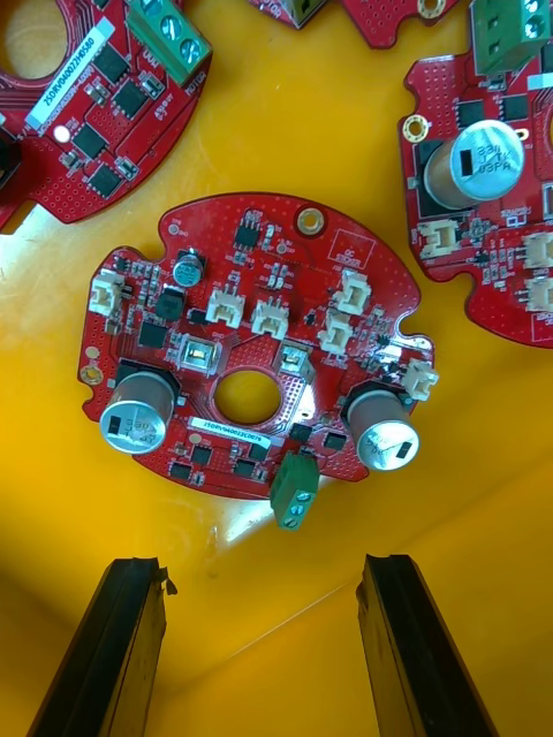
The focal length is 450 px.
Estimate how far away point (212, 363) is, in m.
0.12
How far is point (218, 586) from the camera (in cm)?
15.7
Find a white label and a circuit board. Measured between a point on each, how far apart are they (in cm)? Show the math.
White label: pixel (46, 106), depth ≈ 10.0 cm
Circuit board: pixel (322, 305), depth ≈ 11.2 cm
Offset across the image ≈ 7.6 cm
Depth offset = 11.2 − 10.0 = 1.2 cm
Straight-line distance = √(offset across the image² + depth offset²) = √(7.6² + 1.2²) = 7.7 cm
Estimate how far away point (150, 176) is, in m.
0.11
